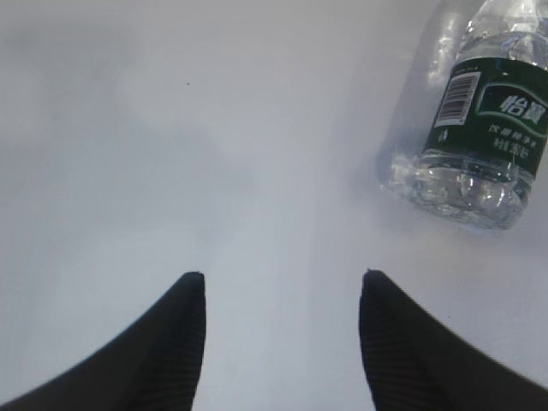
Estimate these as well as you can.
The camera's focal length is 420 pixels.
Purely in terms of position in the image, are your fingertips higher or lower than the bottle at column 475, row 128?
The fingertips are lower in the image.

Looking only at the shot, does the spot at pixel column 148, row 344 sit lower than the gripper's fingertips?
Yes.

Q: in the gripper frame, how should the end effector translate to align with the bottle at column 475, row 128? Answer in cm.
You'd go 10.3 cm right and 2.3 cm up.

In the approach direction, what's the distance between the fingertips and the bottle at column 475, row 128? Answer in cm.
Roughly 12.0 cm.

